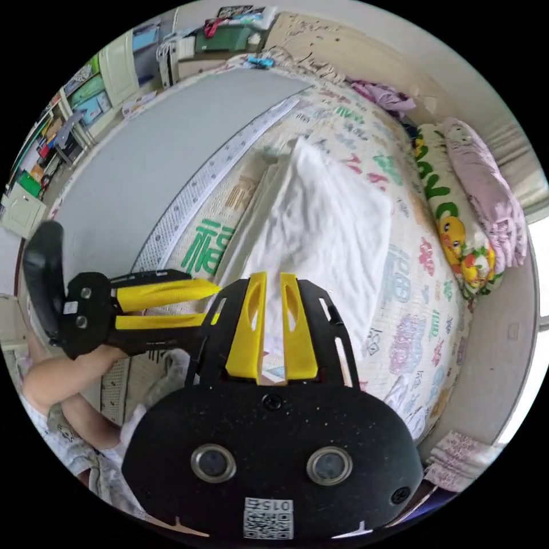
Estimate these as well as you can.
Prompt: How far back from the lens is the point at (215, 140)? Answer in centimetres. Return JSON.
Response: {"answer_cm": 30}

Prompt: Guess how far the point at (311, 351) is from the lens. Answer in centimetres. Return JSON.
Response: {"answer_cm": 7}

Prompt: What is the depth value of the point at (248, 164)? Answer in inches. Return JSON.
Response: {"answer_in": 12}

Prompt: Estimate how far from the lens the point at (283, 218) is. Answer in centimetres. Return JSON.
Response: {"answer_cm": 25}

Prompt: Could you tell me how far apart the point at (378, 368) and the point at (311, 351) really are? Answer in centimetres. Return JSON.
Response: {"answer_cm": 39}

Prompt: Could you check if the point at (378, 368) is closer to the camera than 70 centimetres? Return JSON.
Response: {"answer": true}

